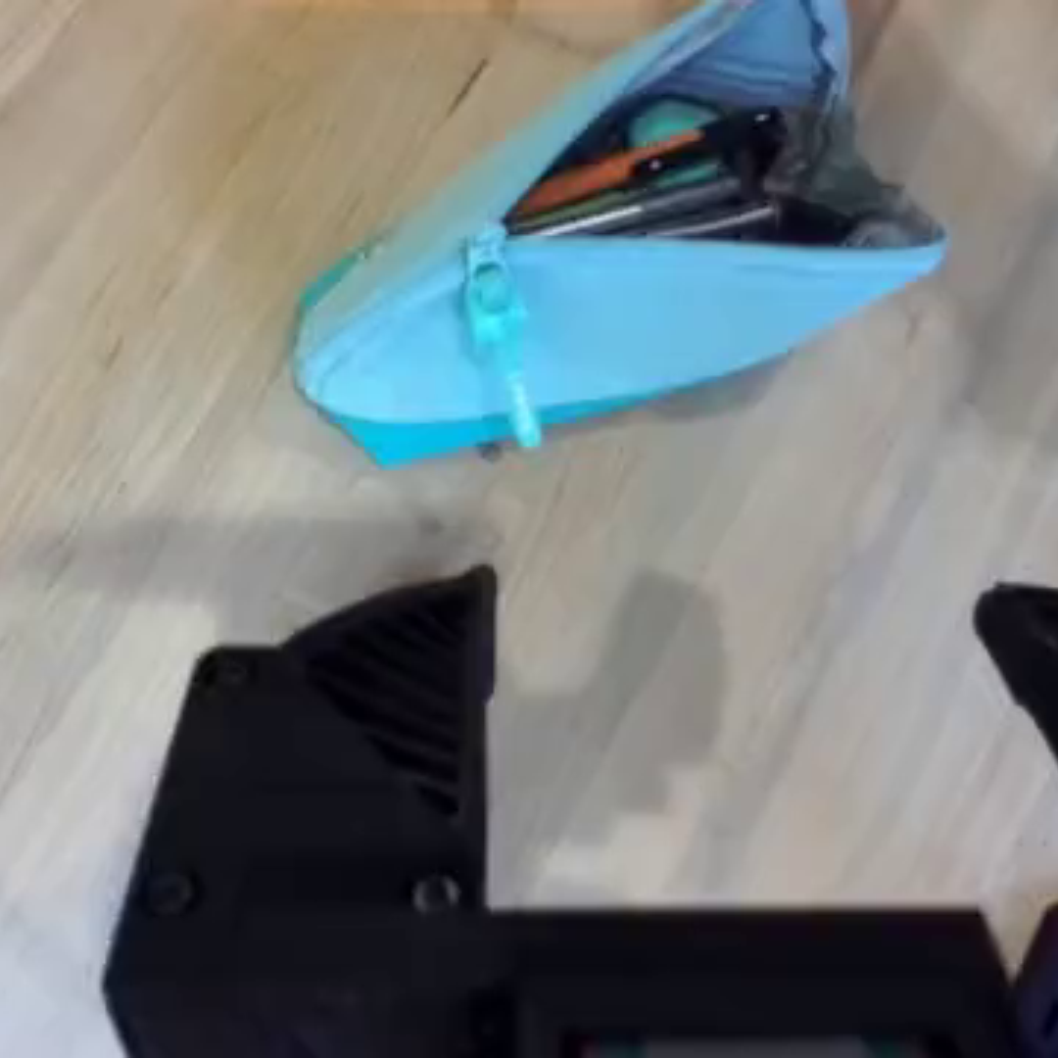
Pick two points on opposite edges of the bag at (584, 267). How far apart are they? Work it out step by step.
Physical span ~ 23.2 cm
Edge pixels: (324, 413), (850, 119)
Span in pixels = sqrt((850 - 324)**2 + (413 - 119)**2) = 603 px
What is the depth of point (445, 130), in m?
0.43
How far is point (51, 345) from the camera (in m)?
0.39
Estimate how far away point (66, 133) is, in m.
0.40
